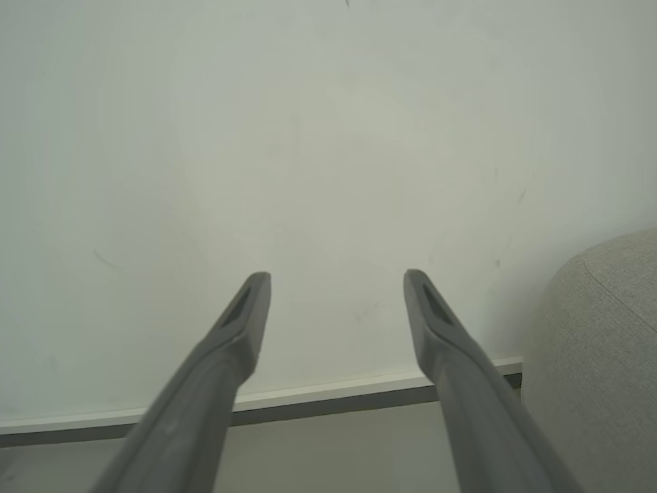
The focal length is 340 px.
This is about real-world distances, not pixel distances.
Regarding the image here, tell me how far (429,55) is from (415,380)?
16.56 inches

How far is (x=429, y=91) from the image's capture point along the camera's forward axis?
1.153ft

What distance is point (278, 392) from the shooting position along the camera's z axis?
52.8 centimetres

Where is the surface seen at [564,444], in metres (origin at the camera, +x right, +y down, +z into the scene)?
(0.213, 0.178, 0.275)

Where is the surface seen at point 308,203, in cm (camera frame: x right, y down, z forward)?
(-2.3, -5.0, 40.7)

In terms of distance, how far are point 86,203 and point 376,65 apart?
37.5cm

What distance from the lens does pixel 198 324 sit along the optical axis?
0.49 meters

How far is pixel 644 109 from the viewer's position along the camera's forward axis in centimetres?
33.8

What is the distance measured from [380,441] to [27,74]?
0.62 metres

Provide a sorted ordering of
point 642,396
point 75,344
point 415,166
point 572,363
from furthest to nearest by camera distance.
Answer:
point 75,344, point 415,166, point 572,363, point 642,396

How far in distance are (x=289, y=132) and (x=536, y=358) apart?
1.173 ft

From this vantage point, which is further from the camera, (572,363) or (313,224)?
(313,224)

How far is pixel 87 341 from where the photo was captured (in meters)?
0.52

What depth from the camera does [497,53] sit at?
1.093ft

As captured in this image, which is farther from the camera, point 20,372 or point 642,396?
point 20,372

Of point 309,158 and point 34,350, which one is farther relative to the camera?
point 34,350

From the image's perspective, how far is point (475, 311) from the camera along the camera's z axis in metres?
0.45

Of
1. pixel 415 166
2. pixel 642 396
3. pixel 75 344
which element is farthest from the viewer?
pixel 75 344

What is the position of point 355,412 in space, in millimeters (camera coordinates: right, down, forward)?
(44, 269, 525)

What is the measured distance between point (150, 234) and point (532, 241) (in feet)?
1.56

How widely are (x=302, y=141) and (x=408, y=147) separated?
0.12 metres

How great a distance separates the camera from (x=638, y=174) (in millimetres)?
362

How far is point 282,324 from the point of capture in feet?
1.56
